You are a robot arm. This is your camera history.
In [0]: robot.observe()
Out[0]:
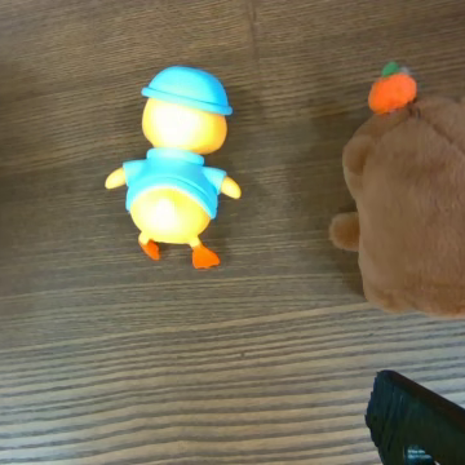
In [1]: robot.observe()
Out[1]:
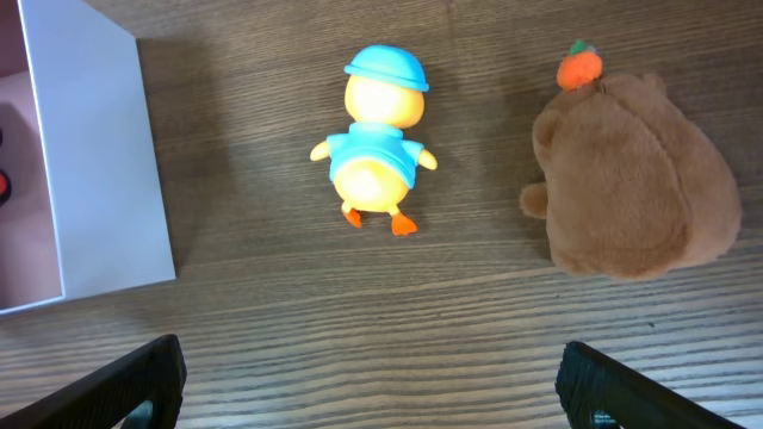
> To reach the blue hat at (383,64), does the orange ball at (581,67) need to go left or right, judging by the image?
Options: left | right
left
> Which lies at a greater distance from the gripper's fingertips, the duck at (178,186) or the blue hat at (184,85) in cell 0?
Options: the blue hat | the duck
the blue hat
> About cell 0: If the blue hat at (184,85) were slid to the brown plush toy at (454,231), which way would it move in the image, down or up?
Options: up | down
down
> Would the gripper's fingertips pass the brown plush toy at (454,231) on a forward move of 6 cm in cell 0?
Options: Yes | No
No
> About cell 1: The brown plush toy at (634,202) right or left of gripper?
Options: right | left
right
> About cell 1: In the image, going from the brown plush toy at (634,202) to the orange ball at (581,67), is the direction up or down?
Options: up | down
up
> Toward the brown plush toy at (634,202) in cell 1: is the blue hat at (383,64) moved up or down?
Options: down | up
down
